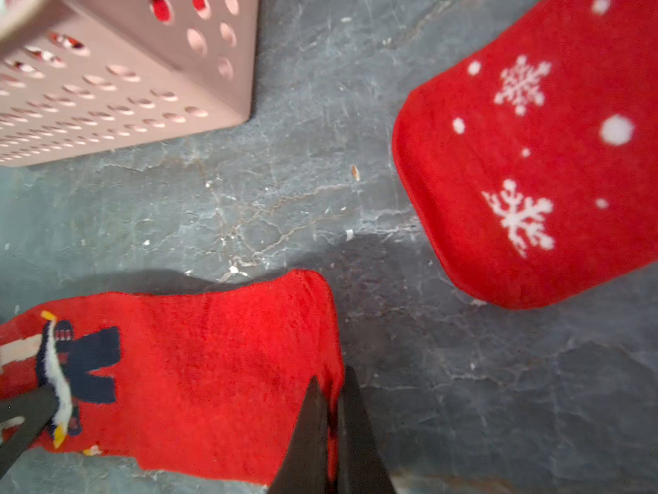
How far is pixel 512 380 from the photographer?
0.094m

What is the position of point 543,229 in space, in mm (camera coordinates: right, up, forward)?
(69, 5, 90)

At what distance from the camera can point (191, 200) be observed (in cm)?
16.1

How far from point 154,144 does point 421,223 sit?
17.5 cm

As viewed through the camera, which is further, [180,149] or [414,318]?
[180,149]

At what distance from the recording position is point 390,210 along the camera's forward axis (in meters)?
0.114

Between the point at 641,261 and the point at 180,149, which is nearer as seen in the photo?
the point at 641,261

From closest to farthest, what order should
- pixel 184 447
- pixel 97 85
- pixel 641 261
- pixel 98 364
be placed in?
pixel 641 261, pixel 97 85, pixel 184 447, pixel 98 364

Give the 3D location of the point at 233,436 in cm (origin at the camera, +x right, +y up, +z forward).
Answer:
(-4.4, -8.1, 12.8)

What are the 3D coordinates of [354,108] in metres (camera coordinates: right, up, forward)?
(0.011, 0.058, 0.123)

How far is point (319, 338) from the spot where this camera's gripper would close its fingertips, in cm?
2.3

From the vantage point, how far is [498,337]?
9.7 centimetres

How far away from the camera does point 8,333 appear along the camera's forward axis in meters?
0.189

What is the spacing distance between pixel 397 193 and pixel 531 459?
0.310 feet

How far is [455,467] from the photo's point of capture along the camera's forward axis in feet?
0.325

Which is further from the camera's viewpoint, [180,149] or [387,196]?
[180,149]

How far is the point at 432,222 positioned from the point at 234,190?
0.336 ft

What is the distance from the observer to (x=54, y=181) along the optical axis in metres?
0.227

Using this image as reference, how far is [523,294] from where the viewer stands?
9.1 cm

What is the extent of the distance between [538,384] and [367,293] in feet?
0.204

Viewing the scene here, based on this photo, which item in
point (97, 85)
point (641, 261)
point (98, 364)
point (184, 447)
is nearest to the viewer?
point (641, 261)

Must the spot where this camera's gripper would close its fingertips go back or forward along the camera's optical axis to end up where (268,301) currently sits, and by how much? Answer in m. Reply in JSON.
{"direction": "forward", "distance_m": 0.031}

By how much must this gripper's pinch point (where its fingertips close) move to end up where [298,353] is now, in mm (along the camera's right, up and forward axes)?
(-13, 6, 23)

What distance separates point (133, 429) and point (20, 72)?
16.4cm

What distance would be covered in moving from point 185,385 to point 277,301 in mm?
65

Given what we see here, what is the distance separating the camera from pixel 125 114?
12.9cm

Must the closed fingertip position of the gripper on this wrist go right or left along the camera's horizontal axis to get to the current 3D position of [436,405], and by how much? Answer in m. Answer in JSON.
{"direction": "right", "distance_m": 0.039}
